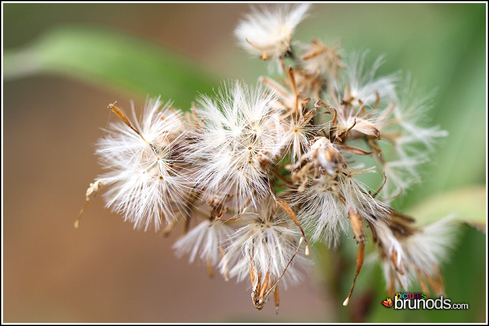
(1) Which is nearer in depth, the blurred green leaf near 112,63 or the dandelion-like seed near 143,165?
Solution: The nearer one is the dandelion-like seed.
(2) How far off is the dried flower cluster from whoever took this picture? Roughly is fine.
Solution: Its depth is about 0.06 m.
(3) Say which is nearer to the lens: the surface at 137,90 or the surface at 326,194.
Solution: The surface at 326,194 is closest.
